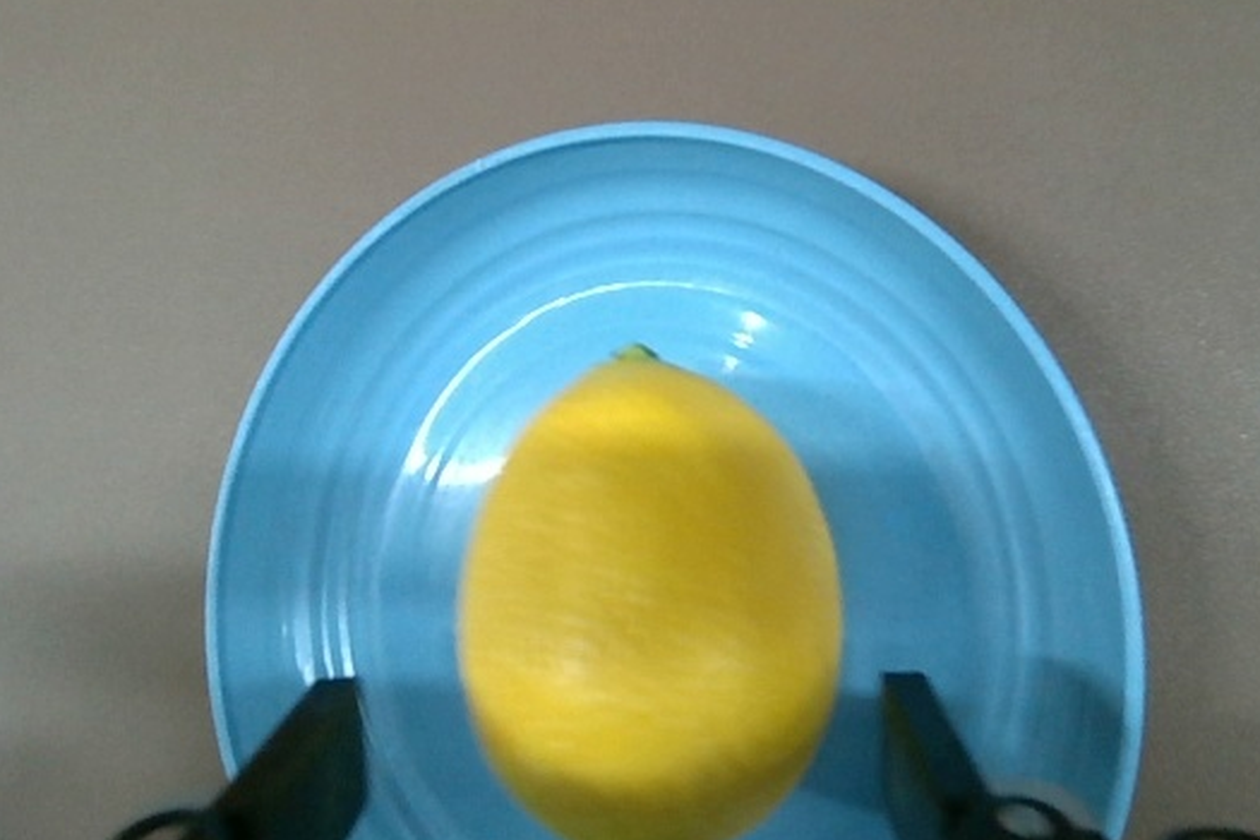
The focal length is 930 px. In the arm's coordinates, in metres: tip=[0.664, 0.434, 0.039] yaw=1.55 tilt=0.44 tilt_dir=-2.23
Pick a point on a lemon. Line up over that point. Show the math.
Lemon: at (649, 584)
Where the gripper would land: (624, 692)
Offset right in the image ≈ 0.016 m
Offset up in the image ≈ 0.021 m
Image right, in the arm's axes = (cos(yaw), sin(yaw)) = (cos(1.55), sin(1.55)) = (0.021, 1.000)
Image up, in the arm's axes = (-sin(yaw), cos(yaw)) = (-1.000, 0.021)
Move = offset right × image right + offset up × image up = 0.016 × (0.021, 1.000) + 0.021 × (-1.000, 0.021) = (-0.021, 0.016) m
Target = tip + move = (0.664, 0.434) + (-0.021, 0.016) = (0.643, 0.450) m
Distance to move = √((-0.021)² + 0.016²) = 0.026 m
Lined up already (within 0.02 m)? 0.026 ≥ 0.02, so no
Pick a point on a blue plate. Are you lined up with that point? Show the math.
Blue plate: at (735, 253)
Where the gripper would land: (624, 692)
Offset right in the image ≈ 0.016 m
Offset up in the image ≈ 0.082 m
Image right, in the arm's axes = (cos(yaw), sin(yaw)) = (cos(1.55), sin(1.55)) = (0.021, 1.000)
Image up, in the arm's axes = (-sin(yaw), cos(yaw)) = (-1.000, 0.021)
Move = offset right × image right + offset up × image up = 0.016 × (0.021, 1.000) + 0.082 × (-1.000, 0.021) = (-0.082, 0.018) m
Target = tip + move = (0.664, 0.434) + (-0.082, 0.018) = (0.582, 0.452) m
Distance to move = √((-0.082)² + 0.018²) = 0.084 m
Lined up (within 0.02 m)? 0.084 ≥ 0.02, so no
